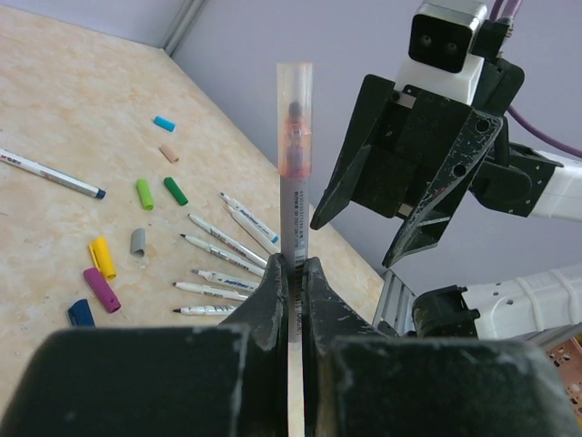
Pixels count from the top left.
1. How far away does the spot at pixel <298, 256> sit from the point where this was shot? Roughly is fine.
roughly 139 millimeters
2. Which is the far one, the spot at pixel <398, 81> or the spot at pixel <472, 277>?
the spot at pixel <472, 277>
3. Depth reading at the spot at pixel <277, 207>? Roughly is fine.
roughly 643 millimeters
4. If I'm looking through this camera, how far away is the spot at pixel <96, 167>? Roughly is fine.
roughly 401 millimeters
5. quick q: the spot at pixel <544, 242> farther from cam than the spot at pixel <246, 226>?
yes
